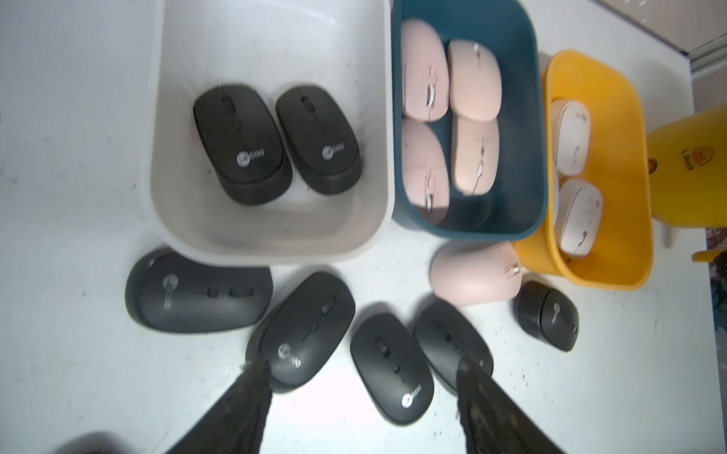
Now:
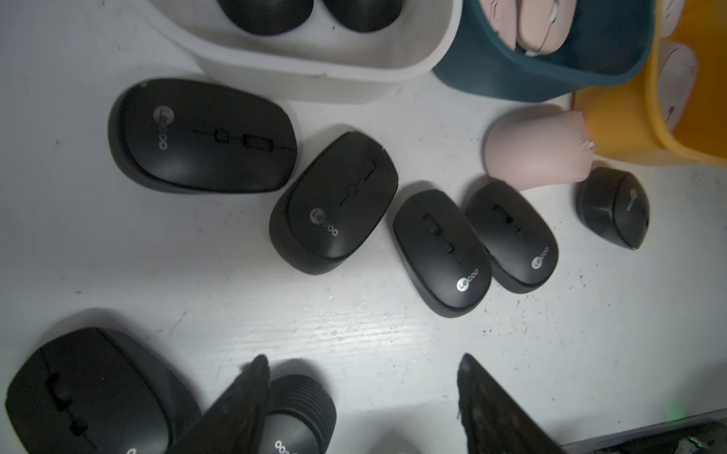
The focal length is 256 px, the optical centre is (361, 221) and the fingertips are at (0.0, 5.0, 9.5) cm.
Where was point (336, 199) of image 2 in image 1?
[300, 335]
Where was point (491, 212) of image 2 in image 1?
[434, 330]
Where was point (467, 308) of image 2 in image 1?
[413, 420]
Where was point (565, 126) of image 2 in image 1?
[491, 261]
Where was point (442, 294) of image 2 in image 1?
[390, 410]
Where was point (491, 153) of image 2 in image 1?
[435, 276]
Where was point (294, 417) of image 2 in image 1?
out of view
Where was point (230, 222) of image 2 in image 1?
[214, 349]
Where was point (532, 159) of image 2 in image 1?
[468, 284]
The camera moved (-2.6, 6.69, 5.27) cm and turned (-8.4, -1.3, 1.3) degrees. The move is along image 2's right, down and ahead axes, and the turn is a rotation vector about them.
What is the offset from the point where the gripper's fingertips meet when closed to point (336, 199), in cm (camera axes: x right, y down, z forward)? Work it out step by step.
In image 1: (300, 335)
Lens distortion: small, but non-square pixels can throw off triangulation
Depth ~ 16.0 cm
Right of the camera = (x - centre x) * depth / focal length = (336 - 361) * 16.0 / 256 = -1.6 cm
Down from the camera = (y - centre y) * depth / focal length = (199 - 221) * 16.0 / 256 = -1.4 cm
Offset = (right, down, depth) - fingertips = (-1.6, -1.4, 16.0) - (0.0, 5.0, 9.5) = (-1.6, -6.4, 6.5) cm
If I closed now, would that point be between the fingertips? no
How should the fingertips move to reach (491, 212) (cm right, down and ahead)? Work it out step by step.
In image 1: (434, 330)
Lens distortion: small, but non-square pixels can throw off triangulation
Depth ~ 20.6 cm
Right of the camera = (x - centre x) * depth / focal length = (491 - 361) * 20.6 / 256 = 10.5 cm
Down from the camera = (y - centre y) * depth / focal length = (212 - 221) * 20.6 / 256 = -0.7 cm
Offset = (right, down, depth) - fingertips = (10.5, -0.7, 20.6) - (0.0, 5.0, 9.5) = (10.5, -5.7, 11.1) cm
If I closed now, would that point be between the fingertips? no
